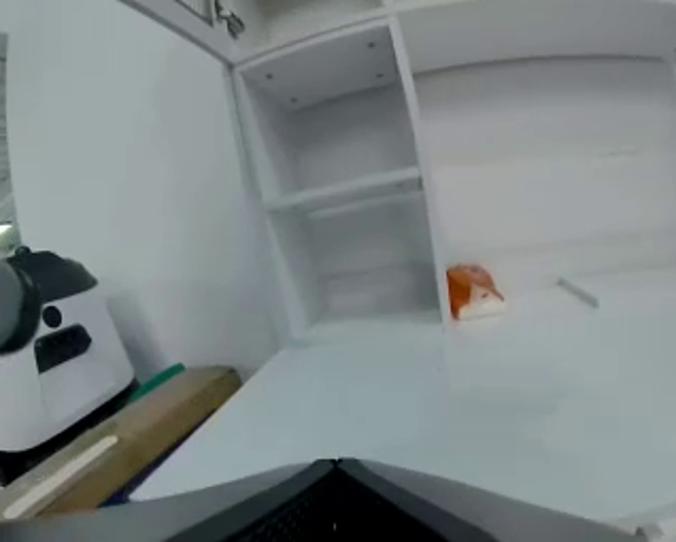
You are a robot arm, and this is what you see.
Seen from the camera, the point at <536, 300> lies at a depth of 51.6cm.
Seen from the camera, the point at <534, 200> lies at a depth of 60.4cm.
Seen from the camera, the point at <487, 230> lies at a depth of 63.7cm.
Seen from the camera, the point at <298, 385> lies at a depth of 38.6cm.
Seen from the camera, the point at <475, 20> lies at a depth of 43.8cm.
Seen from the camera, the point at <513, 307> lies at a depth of 51.3cm.
